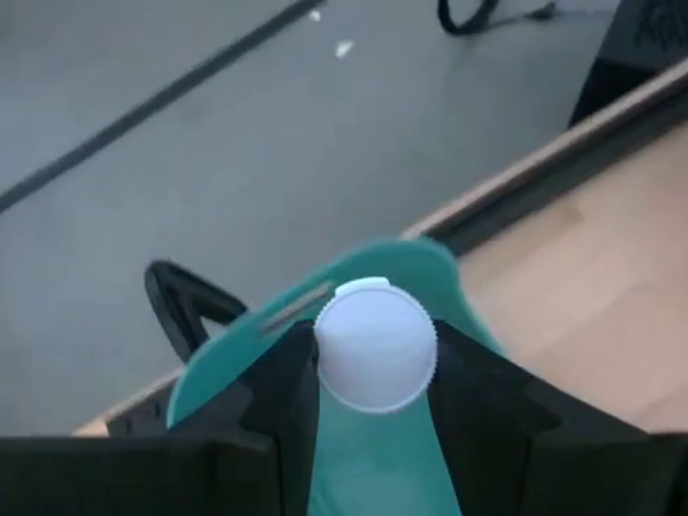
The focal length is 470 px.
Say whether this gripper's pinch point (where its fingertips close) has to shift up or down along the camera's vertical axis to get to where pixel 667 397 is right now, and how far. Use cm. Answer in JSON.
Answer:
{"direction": "down", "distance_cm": 4.8}

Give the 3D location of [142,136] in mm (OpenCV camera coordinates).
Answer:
(-642, -386, 1458)

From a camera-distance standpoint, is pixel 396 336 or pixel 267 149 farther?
pixel 267 149

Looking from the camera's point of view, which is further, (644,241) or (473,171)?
(473,171)

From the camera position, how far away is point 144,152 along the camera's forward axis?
1437mm

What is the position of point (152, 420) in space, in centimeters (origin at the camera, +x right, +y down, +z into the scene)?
(-10.7, 9.1, 25.5)

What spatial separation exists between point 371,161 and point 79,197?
932 millimetres

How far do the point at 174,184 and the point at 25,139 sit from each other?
686mm

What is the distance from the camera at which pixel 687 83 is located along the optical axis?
254mm

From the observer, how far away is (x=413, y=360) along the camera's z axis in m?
0.096

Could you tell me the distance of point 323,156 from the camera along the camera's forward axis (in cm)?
128.1

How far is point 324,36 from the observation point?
141.5cm

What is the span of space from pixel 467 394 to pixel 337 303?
0.033 meters

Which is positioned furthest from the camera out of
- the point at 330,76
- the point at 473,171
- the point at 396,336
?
the point at 330,76

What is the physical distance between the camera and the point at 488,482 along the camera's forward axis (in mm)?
73

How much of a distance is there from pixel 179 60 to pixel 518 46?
1.057 meters

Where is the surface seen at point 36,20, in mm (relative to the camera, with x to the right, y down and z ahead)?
(-1212, -935, 1783)

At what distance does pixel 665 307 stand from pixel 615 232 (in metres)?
0.045

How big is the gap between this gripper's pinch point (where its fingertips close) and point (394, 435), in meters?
0.157

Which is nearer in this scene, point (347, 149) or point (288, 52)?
point (347, 149)

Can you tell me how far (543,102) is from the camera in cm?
118.3

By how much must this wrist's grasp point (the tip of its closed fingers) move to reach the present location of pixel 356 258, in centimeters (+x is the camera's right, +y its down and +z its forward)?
(-0.2, -2.0, 9.1)

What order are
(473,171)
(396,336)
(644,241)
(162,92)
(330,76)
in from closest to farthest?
(396,336) < (644,241) < (473,171) < (330,76) < (162,92)

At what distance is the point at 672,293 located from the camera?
0.787ft

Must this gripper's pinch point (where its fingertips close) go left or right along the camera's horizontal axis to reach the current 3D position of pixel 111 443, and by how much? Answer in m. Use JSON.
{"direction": "left", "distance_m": 0.025}

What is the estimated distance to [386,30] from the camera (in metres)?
1.366

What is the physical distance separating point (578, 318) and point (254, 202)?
111.9 cm
